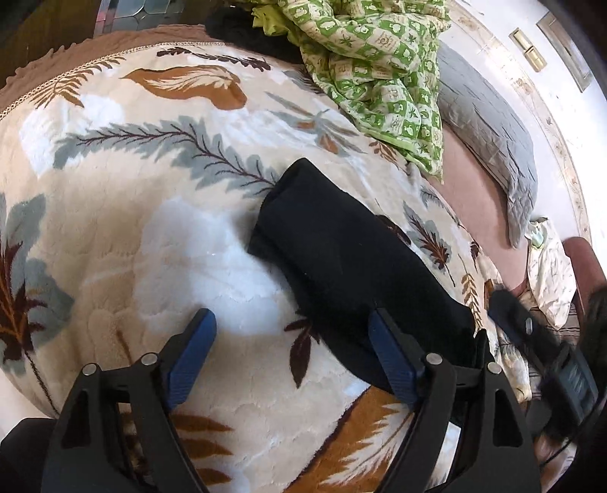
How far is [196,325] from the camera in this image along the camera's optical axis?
92mm

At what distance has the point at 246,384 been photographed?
108mm

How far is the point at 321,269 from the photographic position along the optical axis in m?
0.14

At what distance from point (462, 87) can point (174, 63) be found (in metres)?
0.60

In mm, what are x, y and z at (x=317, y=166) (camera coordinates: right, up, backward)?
(27, 83, -227)

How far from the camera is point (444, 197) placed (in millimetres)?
527

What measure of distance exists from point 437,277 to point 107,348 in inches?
14.30

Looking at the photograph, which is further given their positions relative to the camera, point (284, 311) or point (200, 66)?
point (200, 66)

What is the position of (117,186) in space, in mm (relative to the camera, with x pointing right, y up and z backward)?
(-111, 39, -115)

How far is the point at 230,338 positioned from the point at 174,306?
34 millimetres

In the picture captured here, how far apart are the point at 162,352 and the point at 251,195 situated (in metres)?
0.13

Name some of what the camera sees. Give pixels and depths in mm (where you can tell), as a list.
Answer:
- grey quilted pillow [490,126]
- pink sheet [467,182]: 485 mm
- leaf-patterned blanket [152,213]: 120 mm
- black pants [342,255]
- crumpled green-and-white checked cloth [380,65]: 307 mm

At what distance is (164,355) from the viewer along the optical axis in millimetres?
71

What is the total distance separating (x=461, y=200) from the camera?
0.51m

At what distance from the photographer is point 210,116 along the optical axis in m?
0.19

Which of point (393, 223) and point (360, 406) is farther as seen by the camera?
point (393, 223)

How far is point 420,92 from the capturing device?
34.7cm
